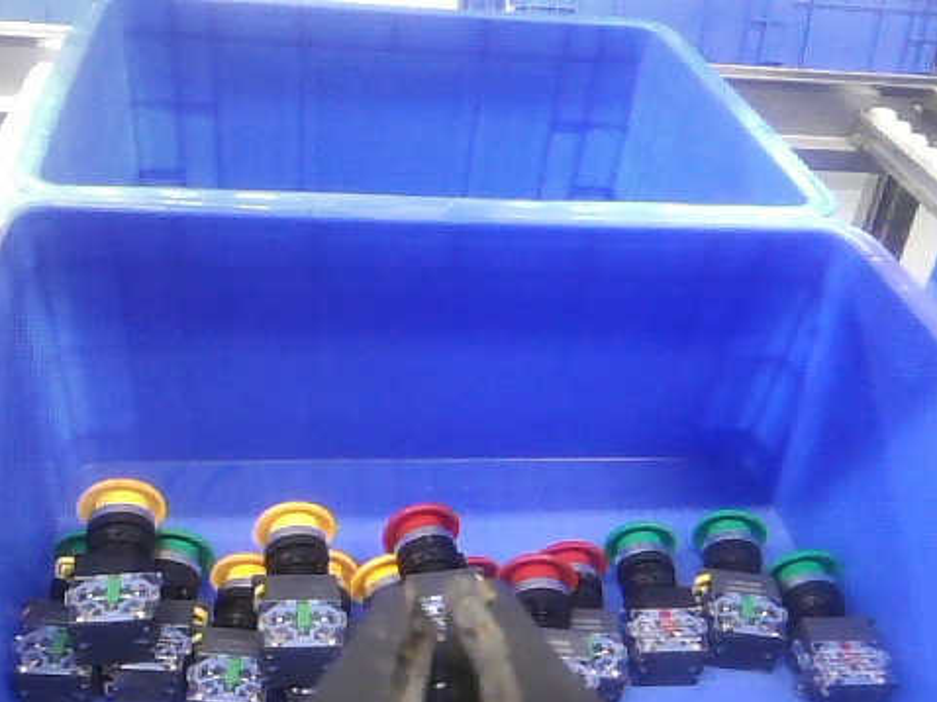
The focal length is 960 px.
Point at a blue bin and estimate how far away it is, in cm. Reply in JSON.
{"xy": [540, 116], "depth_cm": 77.7}
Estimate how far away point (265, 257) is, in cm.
46.8
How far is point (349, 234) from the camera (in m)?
0.465
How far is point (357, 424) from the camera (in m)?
0.541
